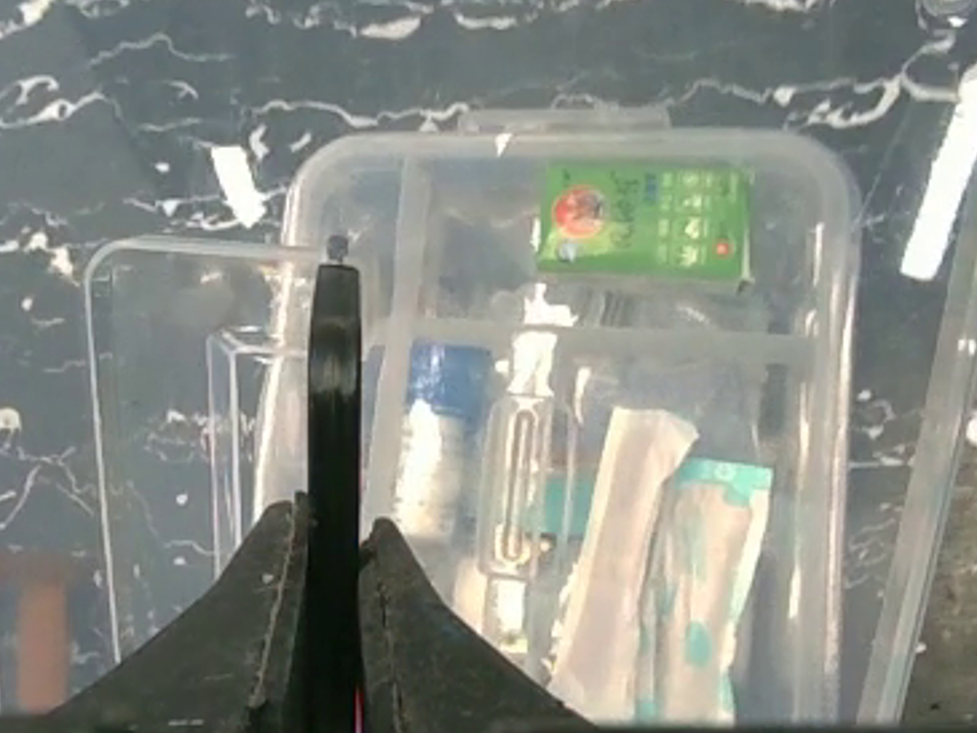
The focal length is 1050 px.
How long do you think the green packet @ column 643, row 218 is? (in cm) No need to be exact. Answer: about 6 centimetres
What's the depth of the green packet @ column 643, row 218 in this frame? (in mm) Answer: about 289 millimetres
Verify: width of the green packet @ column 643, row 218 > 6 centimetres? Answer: no
